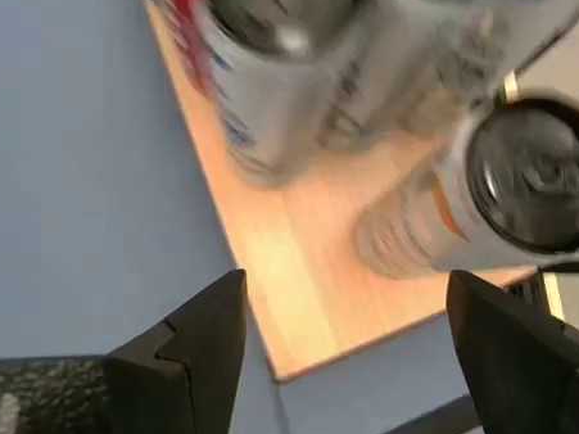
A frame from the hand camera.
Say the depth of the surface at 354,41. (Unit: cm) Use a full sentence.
The range from the camera to the surface at 354,41 is 13.5 cm.

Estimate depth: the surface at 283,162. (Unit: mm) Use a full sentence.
The estimated depth of the surface at 283,162 from the camera is 220 mm.

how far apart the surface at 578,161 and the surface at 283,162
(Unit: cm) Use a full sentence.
Measured point to point, the surface at 578,161 and the surface at 283,162 are 13.4 cm apart.

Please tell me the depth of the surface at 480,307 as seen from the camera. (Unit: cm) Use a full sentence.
The surface at 480,307 sits 8.5 cm from the camera.

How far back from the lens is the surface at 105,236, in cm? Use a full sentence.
Looking through the camera, the surface at 105,236 is about 30.4 cm away.

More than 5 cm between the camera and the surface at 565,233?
yep

